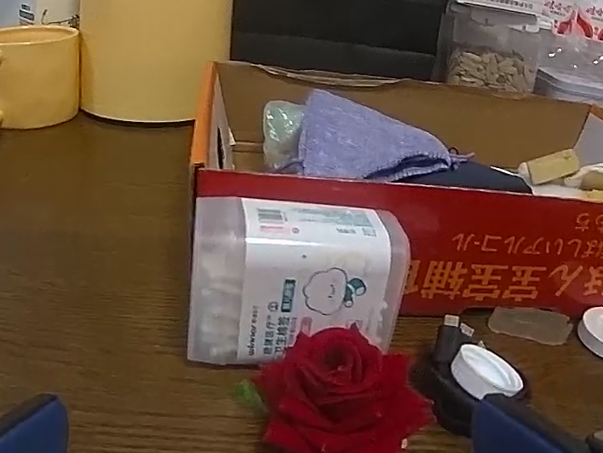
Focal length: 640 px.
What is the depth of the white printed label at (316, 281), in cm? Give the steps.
Real size ~ 5.5 cm
Edges: (244, 279), (387, 284)
Apparent size = sqrt((387 - 244)**2 + (284 - 279)**2) = 143 px
Depth = focal length * real size / apparent size = 640 * 5.5 / 143 = 24.6 cm
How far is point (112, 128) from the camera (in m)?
0.53
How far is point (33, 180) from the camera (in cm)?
42.0
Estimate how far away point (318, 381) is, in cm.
20.6
